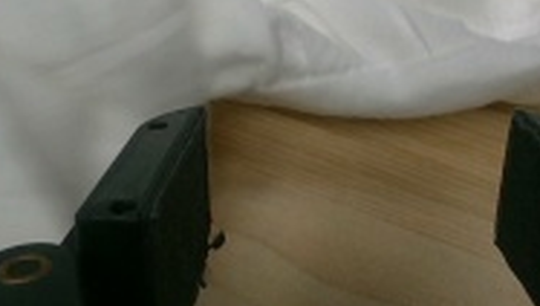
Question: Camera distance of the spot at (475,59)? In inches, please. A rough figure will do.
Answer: 6 inches.

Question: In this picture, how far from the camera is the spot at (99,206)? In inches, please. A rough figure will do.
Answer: 3 inches.

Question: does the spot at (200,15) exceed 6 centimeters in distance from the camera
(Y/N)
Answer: Y.

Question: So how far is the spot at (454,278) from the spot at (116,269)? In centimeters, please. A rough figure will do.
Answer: 10 centimeters.

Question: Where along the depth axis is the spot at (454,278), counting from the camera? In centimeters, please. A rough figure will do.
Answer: 15 centimeters.

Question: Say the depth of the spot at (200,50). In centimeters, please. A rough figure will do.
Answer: 15 centimeters.

